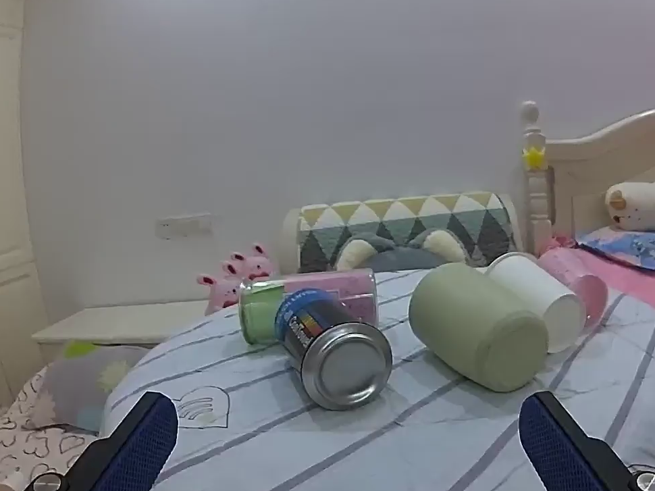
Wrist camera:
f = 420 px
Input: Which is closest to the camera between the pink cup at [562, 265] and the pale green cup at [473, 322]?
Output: The pale green cup.
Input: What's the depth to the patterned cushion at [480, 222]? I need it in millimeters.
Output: 1202 mm.
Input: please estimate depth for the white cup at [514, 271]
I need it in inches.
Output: 13.6 in.
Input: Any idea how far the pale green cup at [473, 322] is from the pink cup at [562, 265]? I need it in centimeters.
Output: 16.0 cm.
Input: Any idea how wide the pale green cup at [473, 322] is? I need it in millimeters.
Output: 69 mm.
